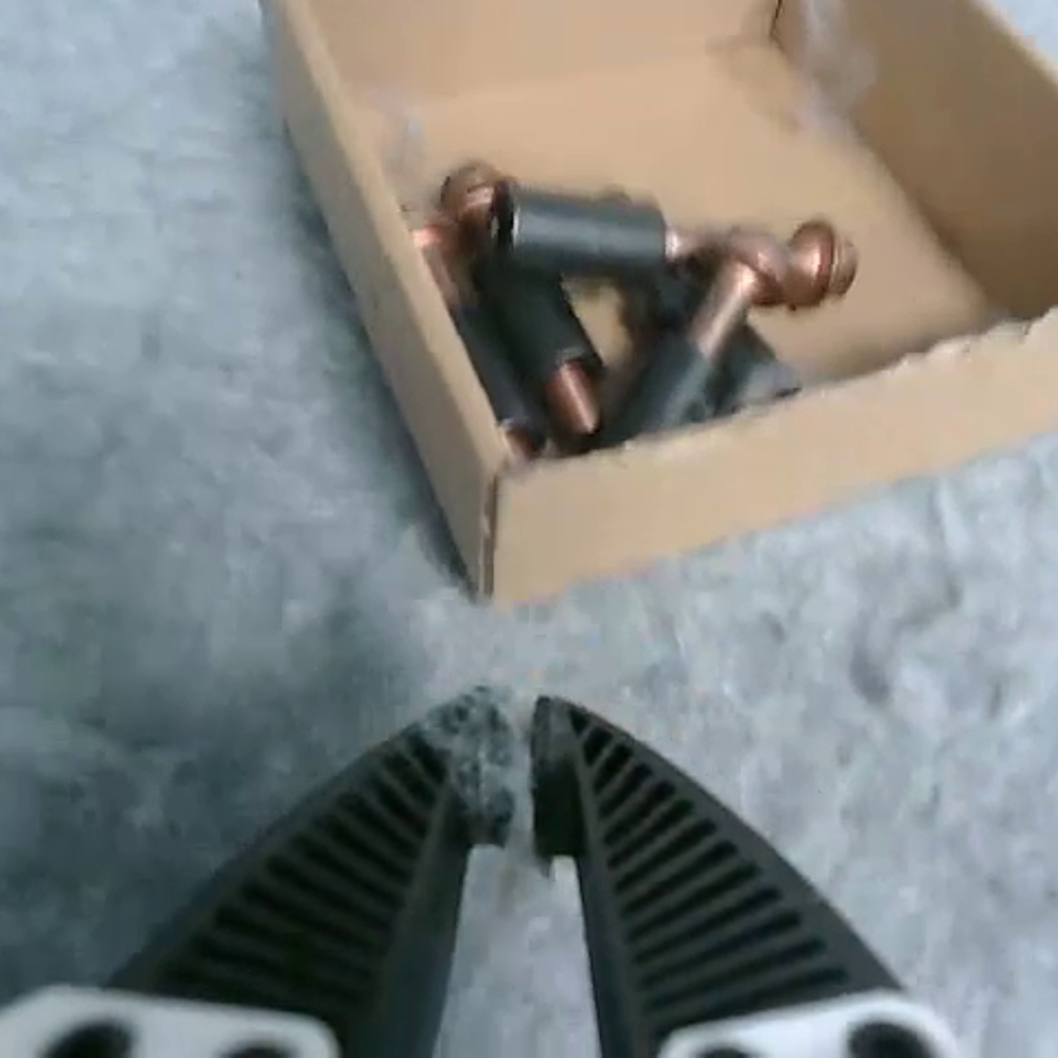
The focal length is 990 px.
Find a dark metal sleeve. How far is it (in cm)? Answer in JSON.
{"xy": [556, 232], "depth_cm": 20.0}
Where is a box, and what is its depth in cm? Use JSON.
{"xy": [992, 203], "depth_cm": 23.8}
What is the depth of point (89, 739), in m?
0.168
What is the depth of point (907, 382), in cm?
17.2
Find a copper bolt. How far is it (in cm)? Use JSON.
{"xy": [807, 270], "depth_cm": 22.3}
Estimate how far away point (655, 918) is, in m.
0.090
